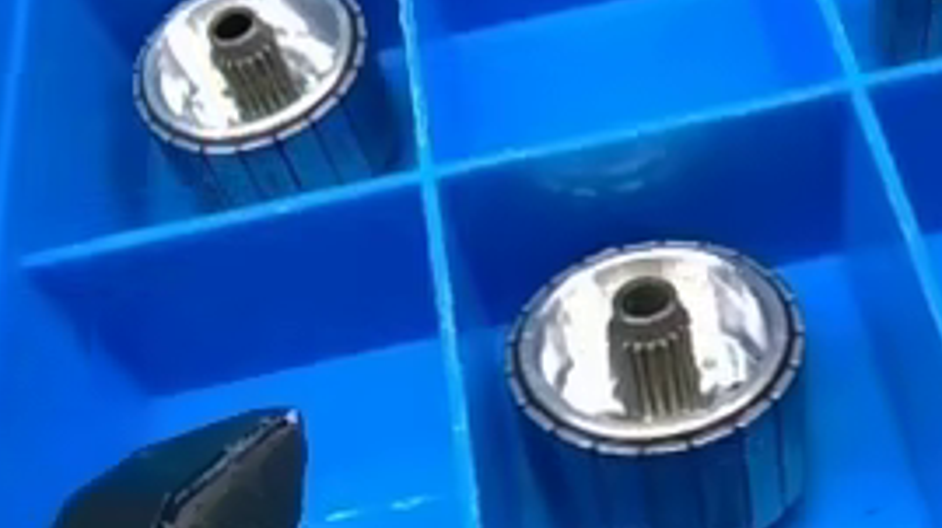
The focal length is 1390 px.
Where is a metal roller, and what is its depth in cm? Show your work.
Position in the image: (660, 354)
Endpoints: (516, 403), (803, 403)
Span in pixels = 803 - 516 = 287 px
True span ≈ 3.2 cm
Depth = focal length * true span / span in pixels = 1390 * 3.2 / 287 = 15.5 cm
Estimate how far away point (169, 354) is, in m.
0.186
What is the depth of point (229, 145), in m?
0.190
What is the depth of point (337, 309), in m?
0.184
